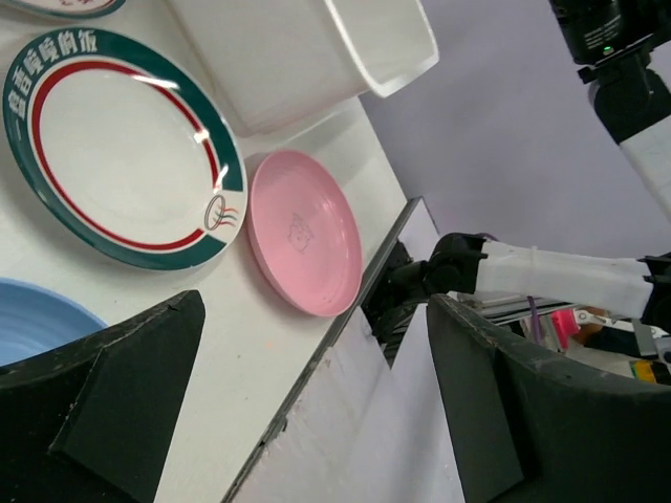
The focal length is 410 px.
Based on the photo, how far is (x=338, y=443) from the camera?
451mm

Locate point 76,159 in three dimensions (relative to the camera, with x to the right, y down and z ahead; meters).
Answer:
(-0.179, -0.068, 0.289)

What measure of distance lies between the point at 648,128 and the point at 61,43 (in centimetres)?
52.1

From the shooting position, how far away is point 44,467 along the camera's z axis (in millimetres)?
71

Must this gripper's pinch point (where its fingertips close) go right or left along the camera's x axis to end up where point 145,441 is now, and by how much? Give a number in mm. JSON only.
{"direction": "left", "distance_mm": 42}

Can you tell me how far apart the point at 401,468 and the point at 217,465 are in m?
0.309

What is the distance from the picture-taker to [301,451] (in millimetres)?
402

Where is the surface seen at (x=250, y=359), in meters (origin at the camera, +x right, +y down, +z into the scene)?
(-0.072, 0.097, 0.381)

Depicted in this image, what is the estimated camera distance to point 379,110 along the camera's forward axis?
80.3 centimetres

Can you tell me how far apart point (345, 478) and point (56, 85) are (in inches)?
17.69

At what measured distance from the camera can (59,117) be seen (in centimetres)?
28.6

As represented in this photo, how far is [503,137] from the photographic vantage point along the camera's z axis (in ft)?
2.457

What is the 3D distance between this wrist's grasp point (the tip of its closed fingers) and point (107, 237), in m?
0.205

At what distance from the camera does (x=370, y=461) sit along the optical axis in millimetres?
493

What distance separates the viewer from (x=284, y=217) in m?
0.469

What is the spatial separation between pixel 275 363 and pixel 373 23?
512 millimetres

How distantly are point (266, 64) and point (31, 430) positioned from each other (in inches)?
14.41

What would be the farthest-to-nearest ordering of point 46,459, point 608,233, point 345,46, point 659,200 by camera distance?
point 608,233, point 659,200, point 345,46, point 46,459

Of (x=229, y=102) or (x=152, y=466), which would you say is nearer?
(x=152, y=466)

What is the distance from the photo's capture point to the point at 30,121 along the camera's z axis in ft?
0.867

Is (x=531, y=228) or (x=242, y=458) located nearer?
(x=242, y=458)

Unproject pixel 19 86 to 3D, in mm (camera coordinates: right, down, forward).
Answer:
(-195, -107, 258)

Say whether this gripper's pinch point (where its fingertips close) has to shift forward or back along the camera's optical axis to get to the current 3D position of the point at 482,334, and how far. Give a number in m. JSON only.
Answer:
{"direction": "back", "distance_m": 0.050}

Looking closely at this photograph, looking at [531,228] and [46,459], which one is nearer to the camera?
[46,459]

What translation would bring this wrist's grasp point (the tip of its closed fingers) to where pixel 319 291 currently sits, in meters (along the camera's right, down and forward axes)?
(-0.004, 0.026, 0.333)

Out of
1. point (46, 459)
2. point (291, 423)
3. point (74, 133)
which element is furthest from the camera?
point (291, 423)
